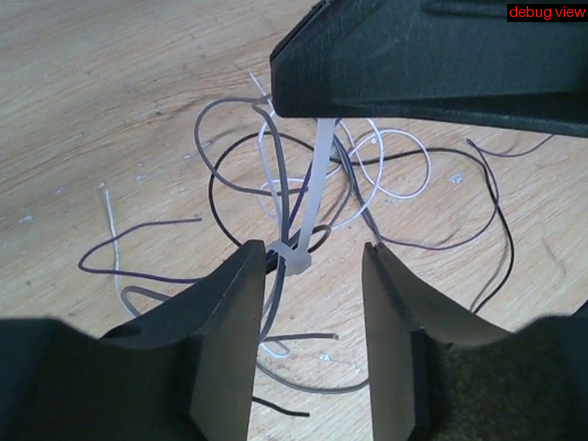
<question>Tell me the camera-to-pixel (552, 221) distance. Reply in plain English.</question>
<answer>Its depth is about 0.418 m.</answer>
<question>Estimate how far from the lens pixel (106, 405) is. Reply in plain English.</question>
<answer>Maybe 0.046 m.</answer>
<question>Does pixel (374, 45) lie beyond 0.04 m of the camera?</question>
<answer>Yep.</answer>
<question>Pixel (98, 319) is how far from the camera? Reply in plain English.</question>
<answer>It's roughly 0.307 m from the lens.</answer>
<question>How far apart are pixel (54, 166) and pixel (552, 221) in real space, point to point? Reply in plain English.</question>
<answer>roughly 0.431 m</answer>
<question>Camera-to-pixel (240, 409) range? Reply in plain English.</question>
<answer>Close to 0.102 m.</answer>
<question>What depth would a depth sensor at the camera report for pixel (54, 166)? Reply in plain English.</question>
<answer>Somewhere near 0.313 m.</answer>
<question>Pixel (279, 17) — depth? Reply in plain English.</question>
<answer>Roughly 0.375 m from the viewpoint.</answer>
